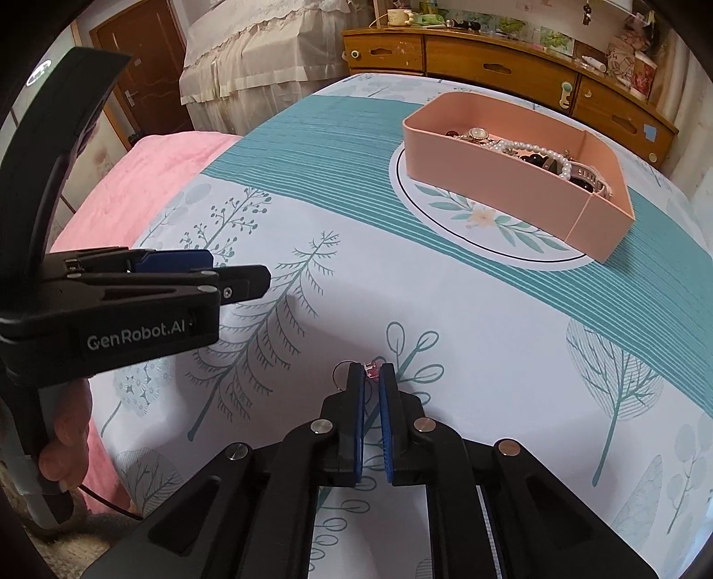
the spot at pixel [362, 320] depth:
14.8 centimetres
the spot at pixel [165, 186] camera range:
52.4 centimetres
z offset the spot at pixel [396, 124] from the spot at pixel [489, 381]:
13.1 centimetres
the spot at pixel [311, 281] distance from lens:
16.4 centimetres
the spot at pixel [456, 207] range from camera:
18.0 centimetres
